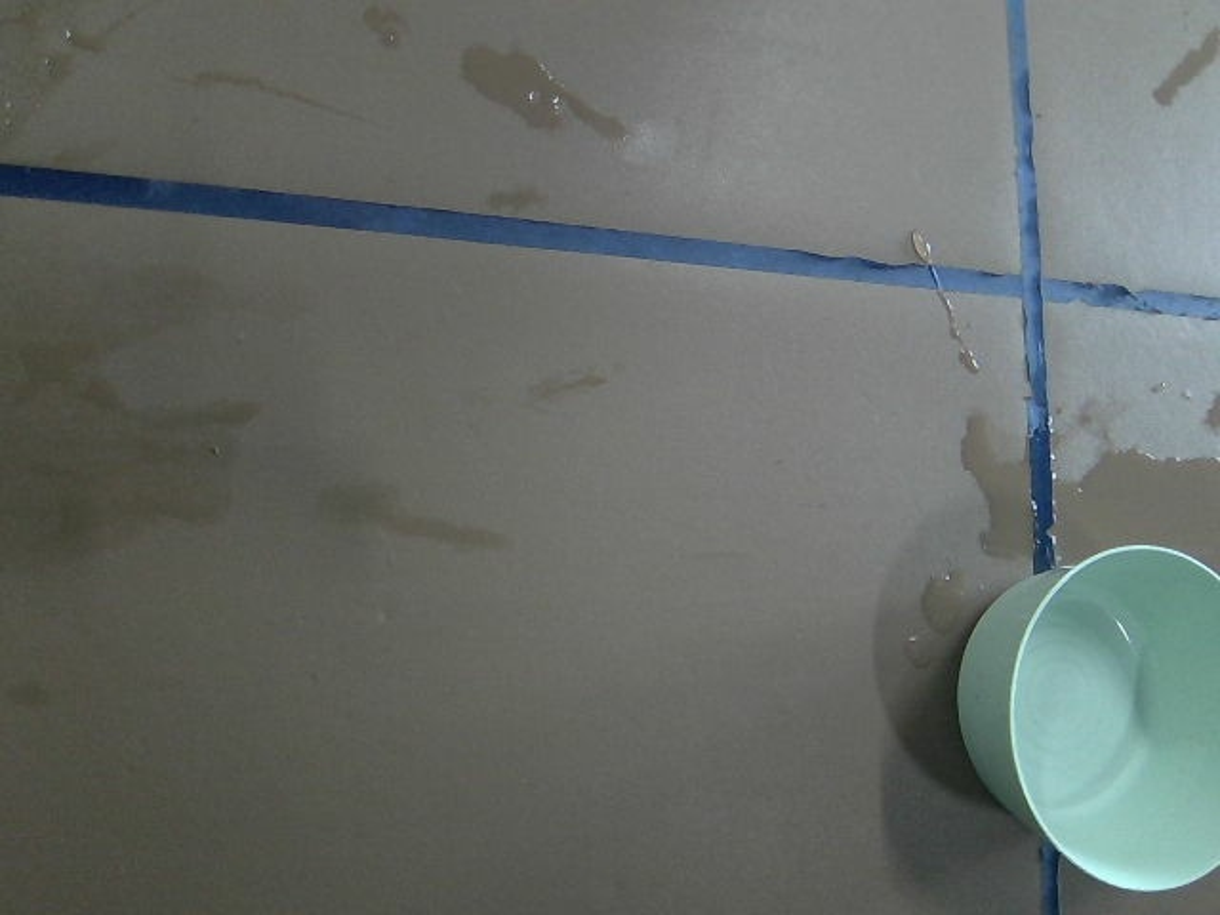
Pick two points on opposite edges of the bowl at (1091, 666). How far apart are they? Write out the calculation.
Actual size: about 10.9 cm
Opposite edges: (1088, 561), (1088, 872)
Size in pixels = 872 - 561 = 311 px
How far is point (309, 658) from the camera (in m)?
0.28
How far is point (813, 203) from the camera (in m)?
0.35
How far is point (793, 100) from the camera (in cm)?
35.1
